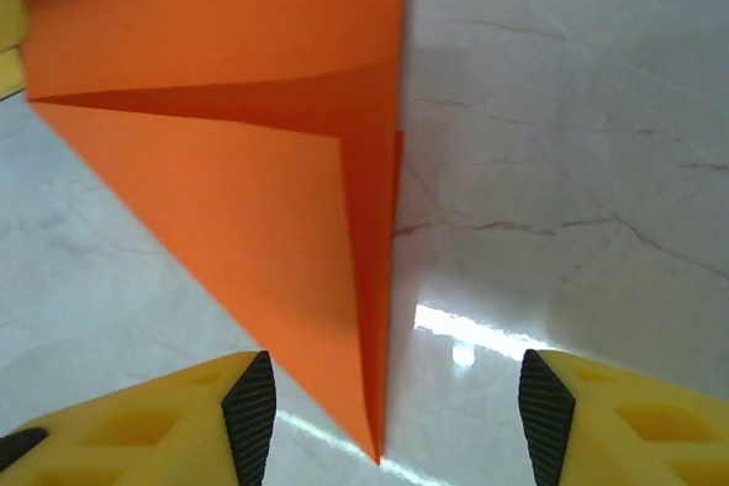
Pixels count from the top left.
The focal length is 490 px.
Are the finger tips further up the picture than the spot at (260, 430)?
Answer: Yes
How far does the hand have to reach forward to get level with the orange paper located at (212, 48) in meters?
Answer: 0.060 m
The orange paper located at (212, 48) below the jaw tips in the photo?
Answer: No
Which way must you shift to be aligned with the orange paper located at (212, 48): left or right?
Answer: Left
